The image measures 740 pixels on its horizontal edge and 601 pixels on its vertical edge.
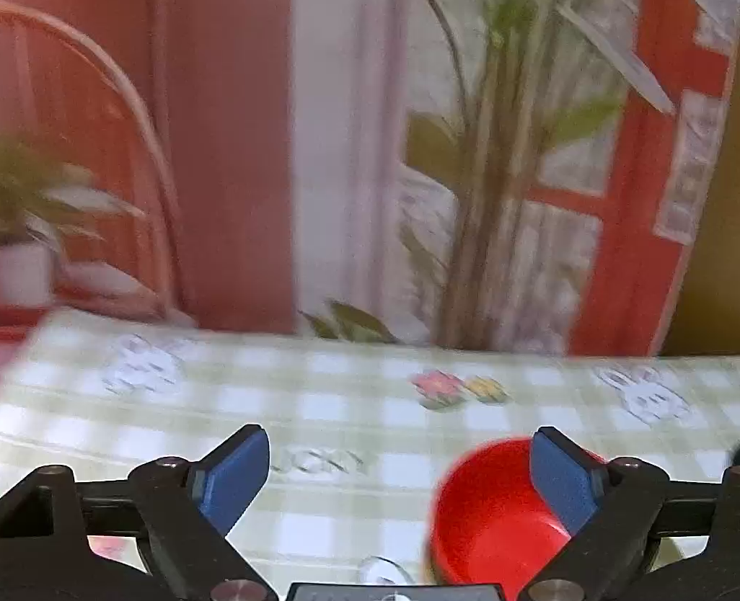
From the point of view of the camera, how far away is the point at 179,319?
54.2 centimetres

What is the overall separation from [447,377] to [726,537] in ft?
1.354

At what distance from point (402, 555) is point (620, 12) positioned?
0.447m

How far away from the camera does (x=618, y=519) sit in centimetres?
7.4

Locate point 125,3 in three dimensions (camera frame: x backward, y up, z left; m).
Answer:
(-0.338, 0.228, 0.191)

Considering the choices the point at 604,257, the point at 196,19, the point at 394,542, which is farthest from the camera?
the point at 604,257

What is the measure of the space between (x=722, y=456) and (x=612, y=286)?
0.206 meters

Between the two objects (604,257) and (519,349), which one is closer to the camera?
(604,257)

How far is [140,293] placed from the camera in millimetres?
519

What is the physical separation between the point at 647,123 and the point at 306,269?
0.349 metres

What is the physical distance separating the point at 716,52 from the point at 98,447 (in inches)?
24.47

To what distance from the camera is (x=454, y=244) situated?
0.496 m

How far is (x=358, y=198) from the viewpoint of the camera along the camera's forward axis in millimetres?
467

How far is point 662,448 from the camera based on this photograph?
395mm

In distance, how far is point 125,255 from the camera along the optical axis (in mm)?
487

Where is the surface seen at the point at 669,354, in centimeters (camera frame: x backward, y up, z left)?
(-57.5, -6.4, -36.0)

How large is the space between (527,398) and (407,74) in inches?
11.48

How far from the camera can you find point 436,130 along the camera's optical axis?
0.431 m

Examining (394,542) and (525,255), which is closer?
(394,542)

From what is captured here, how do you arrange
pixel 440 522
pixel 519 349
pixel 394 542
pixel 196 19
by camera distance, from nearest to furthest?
pixel 440 522
pixel 394 542
pixel 196 19
pixel 519 349

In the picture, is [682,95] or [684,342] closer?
[682,95]

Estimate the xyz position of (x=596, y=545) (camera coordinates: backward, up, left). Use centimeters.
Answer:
(-6.7, -3.6, -3.3)

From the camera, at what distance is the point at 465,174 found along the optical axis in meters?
0.455
